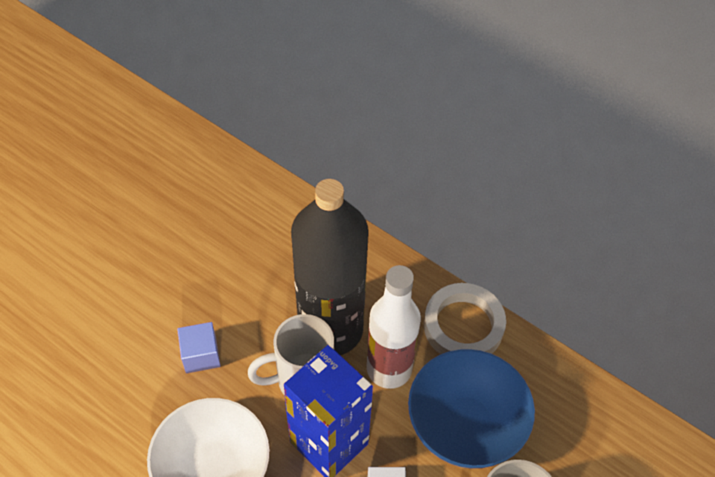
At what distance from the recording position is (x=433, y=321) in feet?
3.936

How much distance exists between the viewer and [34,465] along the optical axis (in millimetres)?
1107

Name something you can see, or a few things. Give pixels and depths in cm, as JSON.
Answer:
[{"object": "bottle", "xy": [331, 264], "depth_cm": 100.0}]

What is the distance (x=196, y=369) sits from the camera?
117.3 cm

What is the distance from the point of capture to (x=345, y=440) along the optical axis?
1039 mm

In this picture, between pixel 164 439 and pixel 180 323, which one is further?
pixel 180 323

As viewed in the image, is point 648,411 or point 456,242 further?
point 456,242

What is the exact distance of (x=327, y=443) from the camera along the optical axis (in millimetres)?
998

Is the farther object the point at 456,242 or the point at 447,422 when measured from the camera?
the point at 456,242

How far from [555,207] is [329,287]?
151.9 cm

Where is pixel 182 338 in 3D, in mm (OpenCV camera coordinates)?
(-224, 128, 1156)

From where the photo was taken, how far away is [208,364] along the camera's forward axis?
3.838ft

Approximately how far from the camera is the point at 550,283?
231.4cm

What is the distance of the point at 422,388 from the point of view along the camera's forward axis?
114.3 centimetres

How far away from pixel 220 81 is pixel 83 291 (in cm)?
152.6

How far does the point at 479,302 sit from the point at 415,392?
0.172 metres

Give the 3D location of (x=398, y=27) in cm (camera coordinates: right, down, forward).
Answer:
(12.8, -65.2, 280.7)

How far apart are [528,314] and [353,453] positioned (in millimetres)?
1241
